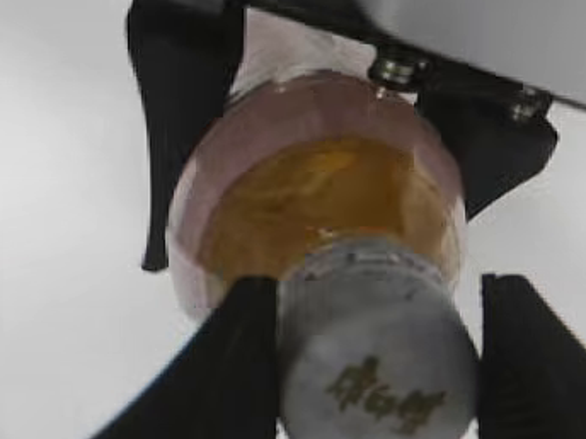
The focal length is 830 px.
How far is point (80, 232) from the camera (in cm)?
32.1
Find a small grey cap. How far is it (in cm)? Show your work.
Pixel: (377, 347)
Edges: (281, 360), (476, 360)
Apparent span = 476 - 281 = 195 px
True span ~ 2.6 cm
Depth = focal length * true span / apparent span = 830 * 2.6 / 195 = 11.1 cm
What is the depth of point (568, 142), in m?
0.368
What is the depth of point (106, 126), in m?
0.314
